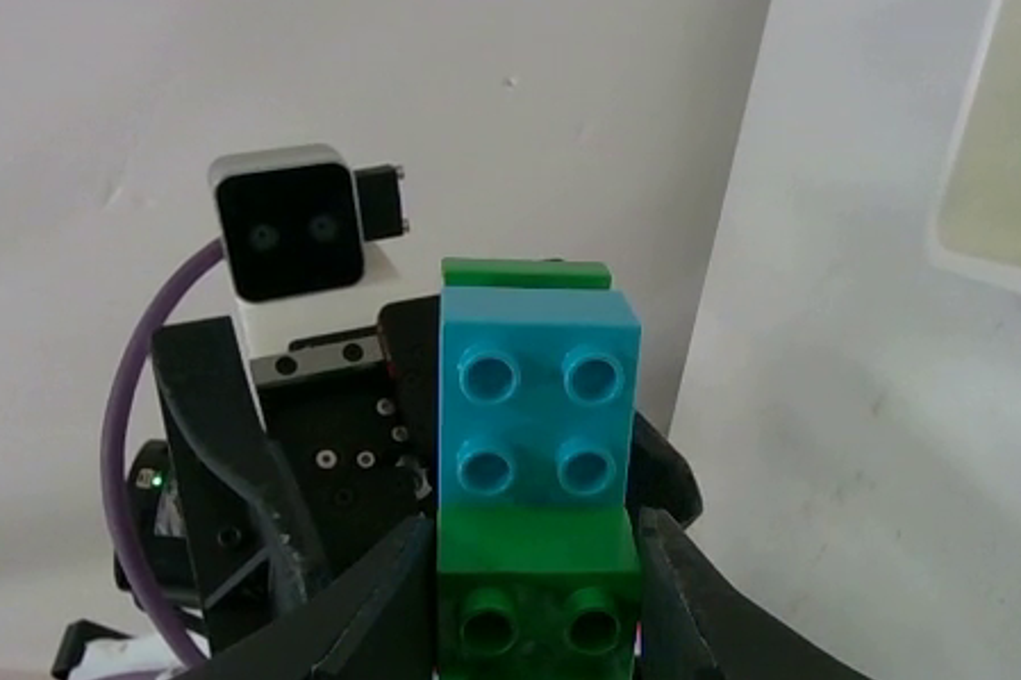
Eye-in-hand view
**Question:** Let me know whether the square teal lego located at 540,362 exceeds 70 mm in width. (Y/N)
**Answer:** N

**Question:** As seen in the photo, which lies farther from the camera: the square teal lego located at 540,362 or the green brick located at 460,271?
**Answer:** green brick

